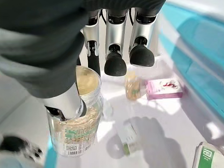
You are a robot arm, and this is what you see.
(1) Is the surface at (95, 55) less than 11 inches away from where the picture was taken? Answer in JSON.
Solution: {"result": true}
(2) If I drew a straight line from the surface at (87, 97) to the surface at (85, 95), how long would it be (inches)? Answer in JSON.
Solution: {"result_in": 0.1}
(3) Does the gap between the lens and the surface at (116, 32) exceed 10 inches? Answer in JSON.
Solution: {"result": false}
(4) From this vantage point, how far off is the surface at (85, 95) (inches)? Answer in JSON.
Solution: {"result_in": 4.2}
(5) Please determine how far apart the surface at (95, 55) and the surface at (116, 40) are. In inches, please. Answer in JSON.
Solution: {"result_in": 1.0}
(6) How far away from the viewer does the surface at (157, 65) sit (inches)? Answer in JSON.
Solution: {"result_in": 18.0}
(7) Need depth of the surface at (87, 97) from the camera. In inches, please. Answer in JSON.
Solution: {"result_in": 4.2}
